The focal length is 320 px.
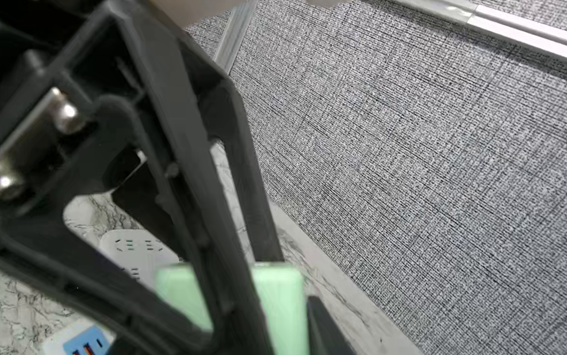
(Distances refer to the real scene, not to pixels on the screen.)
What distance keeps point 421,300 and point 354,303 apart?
10.8 centimetres

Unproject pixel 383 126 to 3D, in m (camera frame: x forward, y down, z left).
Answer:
(0.639, -0.094, -0.184)

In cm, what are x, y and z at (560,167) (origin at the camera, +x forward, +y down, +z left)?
(50.2, -1.8, -37.2)

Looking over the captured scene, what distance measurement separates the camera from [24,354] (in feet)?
0.930

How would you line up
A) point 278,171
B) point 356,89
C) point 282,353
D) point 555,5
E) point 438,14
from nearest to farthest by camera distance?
1. point 282,353
2. point 555,5
3. point 438,14
4. point 356,89
5. point 278,171

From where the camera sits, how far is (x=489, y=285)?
1.813 ft

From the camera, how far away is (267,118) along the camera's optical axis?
0.804 meters

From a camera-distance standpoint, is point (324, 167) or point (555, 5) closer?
point (555, 5)

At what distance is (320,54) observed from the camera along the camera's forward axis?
2.350ft

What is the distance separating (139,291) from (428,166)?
58.9 centimetres

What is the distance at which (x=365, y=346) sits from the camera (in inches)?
21.64

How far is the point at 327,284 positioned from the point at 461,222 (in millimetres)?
239

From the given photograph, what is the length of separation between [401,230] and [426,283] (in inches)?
3.31

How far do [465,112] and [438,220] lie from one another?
0.561 ft

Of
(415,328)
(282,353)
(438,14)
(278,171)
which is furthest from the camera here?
(278,171)

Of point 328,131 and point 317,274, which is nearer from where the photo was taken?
point 317,274

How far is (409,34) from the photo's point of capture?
0.607 meters

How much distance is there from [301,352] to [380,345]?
549 mm

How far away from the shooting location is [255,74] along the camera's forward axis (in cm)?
82.9

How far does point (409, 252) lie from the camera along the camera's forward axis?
0.615 m

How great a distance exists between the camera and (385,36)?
633mm

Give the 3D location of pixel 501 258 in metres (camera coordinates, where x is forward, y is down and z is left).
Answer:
(0.543, 0.105, -0.313)
